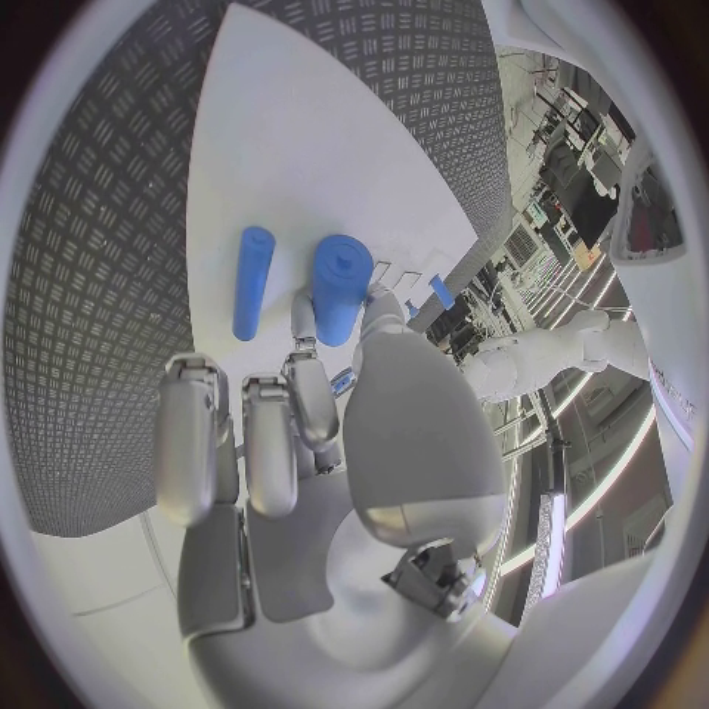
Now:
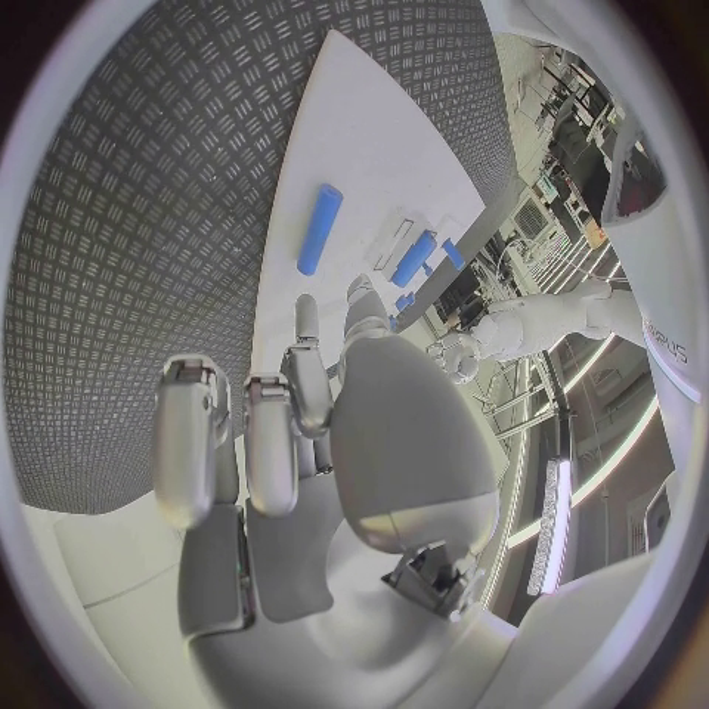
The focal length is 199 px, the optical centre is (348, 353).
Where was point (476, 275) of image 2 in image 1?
[466, 301]
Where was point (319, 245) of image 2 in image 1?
[256, 311]
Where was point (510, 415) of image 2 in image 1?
[501, 441]
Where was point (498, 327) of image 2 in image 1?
[490, 369]
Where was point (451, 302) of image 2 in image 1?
[442, 328]
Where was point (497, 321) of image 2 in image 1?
[488, 363]
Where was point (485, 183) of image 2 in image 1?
[479, 214]
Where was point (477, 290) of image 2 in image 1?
[468, 316]
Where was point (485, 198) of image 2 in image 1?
[478, 229]
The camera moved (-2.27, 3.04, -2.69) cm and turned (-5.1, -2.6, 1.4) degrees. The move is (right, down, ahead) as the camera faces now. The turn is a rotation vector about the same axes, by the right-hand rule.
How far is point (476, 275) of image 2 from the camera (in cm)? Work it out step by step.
In image 1: (466, 301)
Lens distortion: too large to triangulate
Estimated depth ≈ 159.4 cm
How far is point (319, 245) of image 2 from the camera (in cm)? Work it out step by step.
In image 1: (256, 311)
Lens distortion: too large to triangulate
Estimated depth ≈ 11.6 cm
